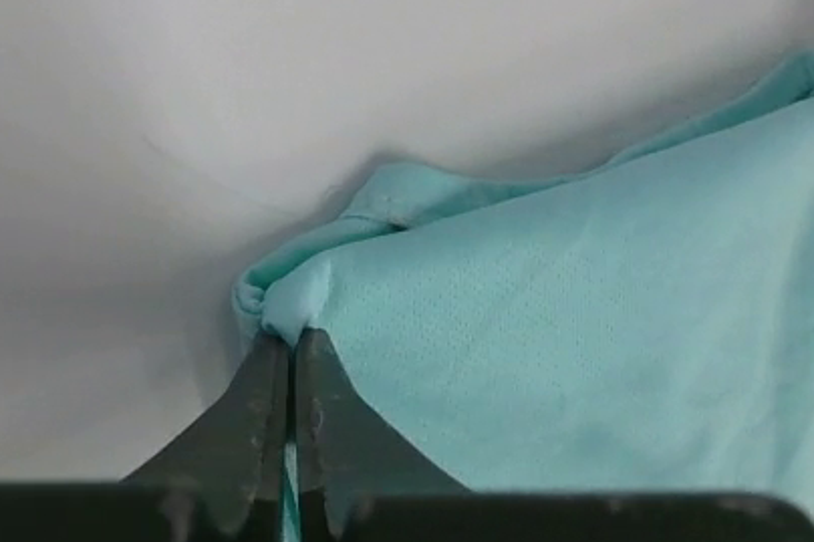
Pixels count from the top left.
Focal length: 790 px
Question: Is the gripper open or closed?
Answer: It is closed.

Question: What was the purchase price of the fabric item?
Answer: The price of the fabric item cannot be determined from the photo.

Question: Depth reading at the mint green t-shirt at 617,331 (meters)? A rough figure will do. Tell me briefly.
Answer: Approximately 0.20 m.

Question: In the photo, does the mint green t-shirt at 617,331 appear to the left of the hand?
Answer: No

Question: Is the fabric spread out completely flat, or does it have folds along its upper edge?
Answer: Folded along its upper edge.

